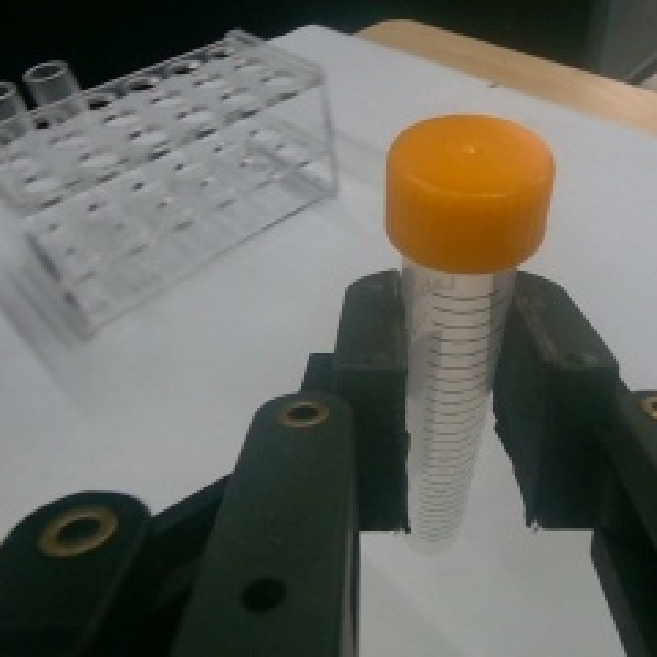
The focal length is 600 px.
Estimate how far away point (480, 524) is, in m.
0.203
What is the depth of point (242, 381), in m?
0.250
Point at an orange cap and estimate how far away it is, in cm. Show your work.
Location: (469, 162)
Endpoints: (387, 194), (548, 194)
Apparent size = 548 − 387 = 161 px
Actual size ≈ 1.7 cm
Distance = focal length × actual size ÷ apparent size = 600 × 1.7 ÷ 161 = 6.3 cm
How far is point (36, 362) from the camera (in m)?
0.261
